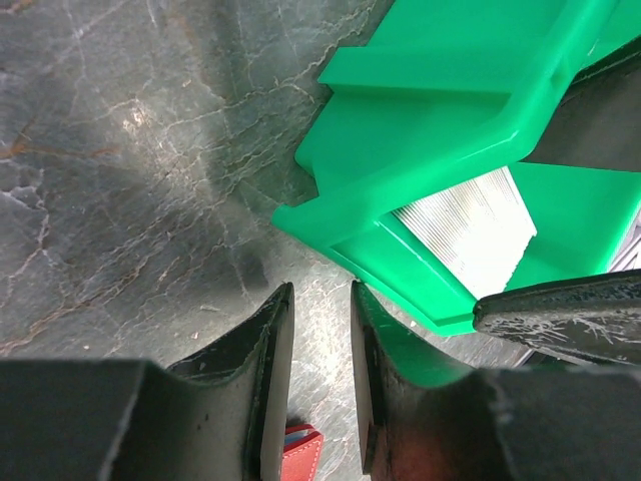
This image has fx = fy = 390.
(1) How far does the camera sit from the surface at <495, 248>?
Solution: 15 cm.
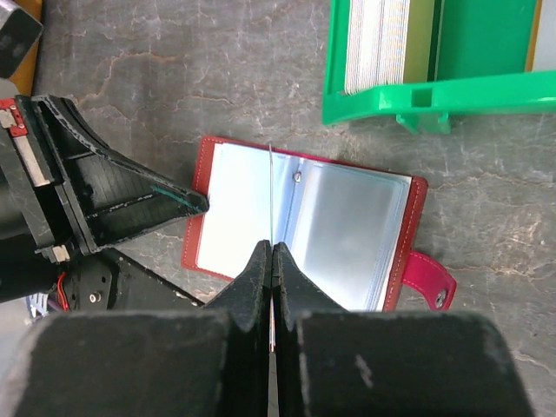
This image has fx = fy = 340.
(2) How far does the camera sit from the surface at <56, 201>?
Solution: 21 cm.
